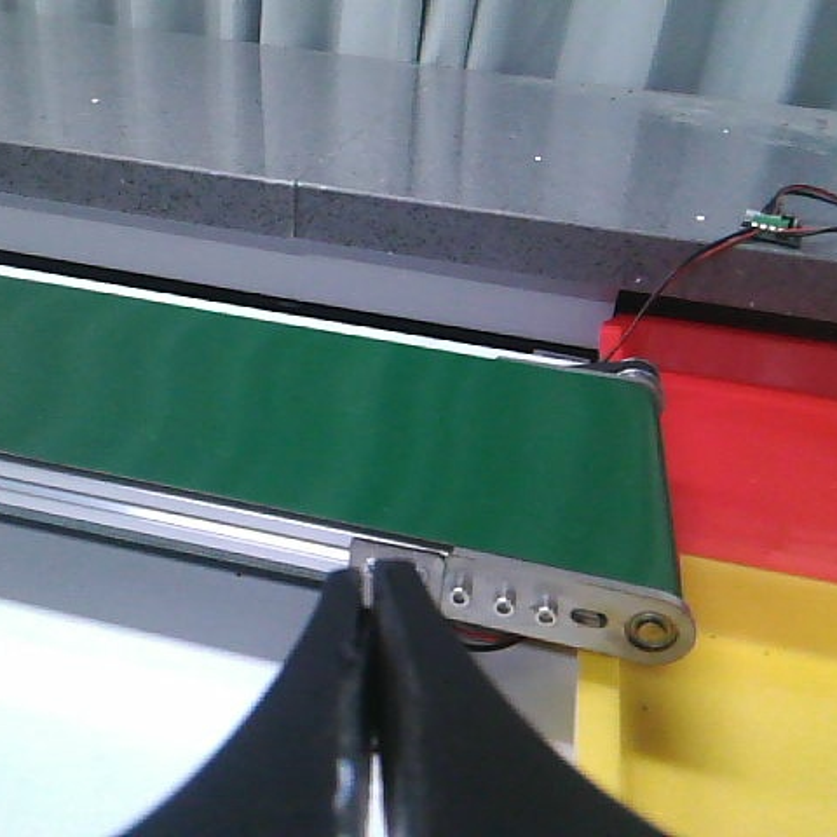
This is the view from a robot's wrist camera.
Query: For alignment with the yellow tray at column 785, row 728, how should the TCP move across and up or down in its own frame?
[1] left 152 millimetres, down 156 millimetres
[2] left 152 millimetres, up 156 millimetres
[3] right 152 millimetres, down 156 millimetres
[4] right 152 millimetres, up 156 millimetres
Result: 3
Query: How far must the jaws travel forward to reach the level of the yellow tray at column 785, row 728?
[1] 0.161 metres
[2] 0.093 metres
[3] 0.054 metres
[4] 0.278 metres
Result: 1
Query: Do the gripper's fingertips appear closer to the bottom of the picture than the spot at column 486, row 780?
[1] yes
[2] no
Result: 2
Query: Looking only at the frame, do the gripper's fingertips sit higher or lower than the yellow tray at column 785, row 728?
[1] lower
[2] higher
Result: 2
